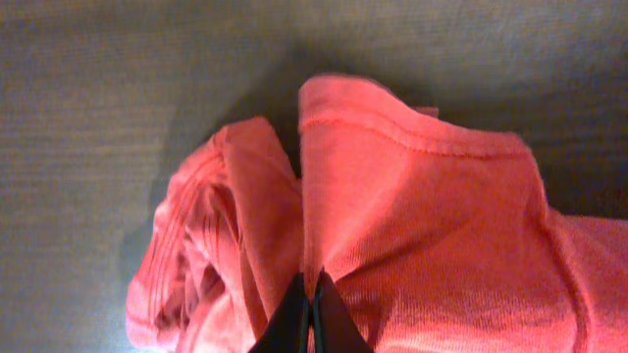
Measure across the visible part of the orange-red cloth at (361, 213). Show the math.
Physical span ≈ 21.7 cm
Edge pixels: (155, 213), (559, 213)
Span in the image = 559 - 155 = 404 px
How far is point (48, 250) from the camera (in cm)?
23.0
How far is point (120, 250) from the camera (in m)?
0.220
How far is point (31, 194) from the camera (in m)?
0.217
